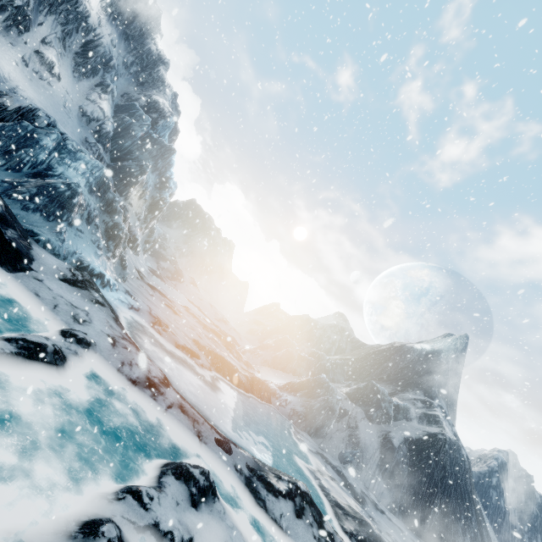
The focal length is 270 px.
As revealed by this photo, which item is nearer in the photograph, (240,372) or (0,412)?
(0,412)

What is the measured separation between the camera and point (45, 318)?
824 centimetres

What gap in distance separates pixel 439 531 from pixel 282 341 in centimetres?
2876

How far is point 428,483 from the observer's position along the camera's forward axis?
2769 centimetres

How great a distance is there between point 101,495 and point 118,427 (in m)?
2.34

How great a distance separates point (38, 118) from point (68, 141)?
1.62 m

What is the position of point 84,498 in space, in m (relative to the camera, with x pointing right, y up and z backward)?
(-3.18, -3.88, -4.62)

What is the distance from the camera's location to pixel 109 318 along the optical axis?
11.3 m

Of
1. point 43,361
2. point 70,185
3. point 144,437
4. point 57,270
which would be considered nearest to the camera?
point 43,361

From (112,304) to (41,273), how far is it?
4.58m

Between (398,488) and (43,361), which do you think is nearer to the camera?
(43,361)

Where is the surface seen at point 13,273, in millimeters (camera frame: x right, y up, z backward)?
(-8259, -68, -8680)

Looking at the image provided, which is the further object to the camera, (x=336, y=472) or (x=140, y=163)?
(x=140, y=163)

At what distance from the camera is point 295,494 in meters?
9.75

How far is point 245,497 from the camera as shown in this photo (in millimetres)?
8453

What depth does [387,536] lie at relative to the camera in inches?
672

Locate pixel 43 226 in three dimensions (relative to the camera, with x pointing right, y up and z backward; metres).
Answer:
(-11.24, 2.20, -13.40)

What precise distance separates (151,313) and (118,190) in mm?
18227

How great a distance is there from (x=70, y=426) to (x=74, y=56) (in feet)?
113

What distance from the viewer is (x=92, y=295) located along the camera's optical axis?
11.4m

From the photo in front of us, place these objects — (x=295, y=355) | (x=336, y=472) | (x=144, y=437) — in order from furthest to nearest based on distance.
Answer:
(x=295, y=355) > (x=336, y=472) > (x=144, y=437)

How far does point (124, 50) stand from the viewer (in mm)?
34188

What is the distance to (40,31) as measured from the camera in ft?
72.8
